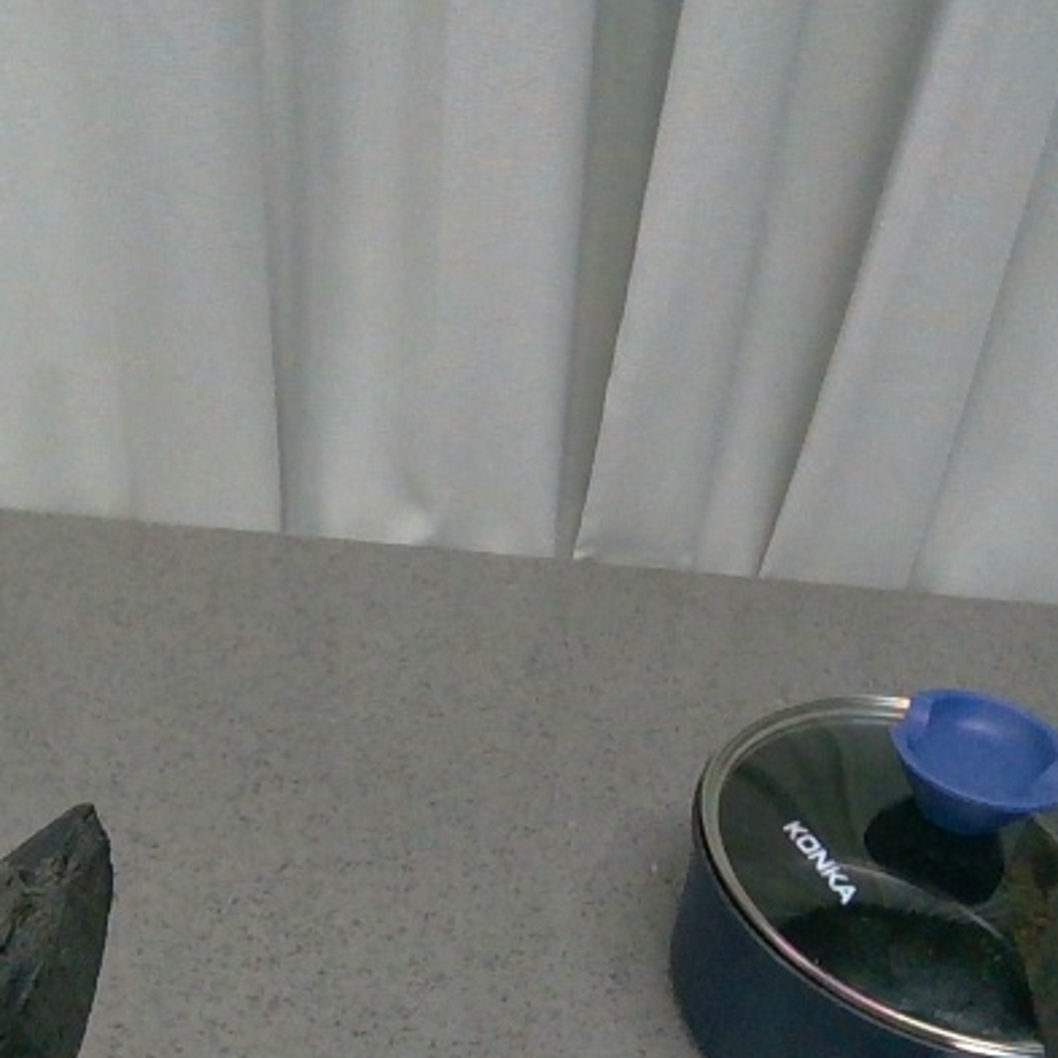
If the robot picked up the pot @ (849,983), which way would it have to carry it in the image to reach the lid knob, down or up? up
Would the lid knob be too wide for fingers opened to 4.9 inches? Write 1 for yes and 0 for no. 0
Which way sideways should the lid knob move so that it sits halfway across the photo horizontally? left
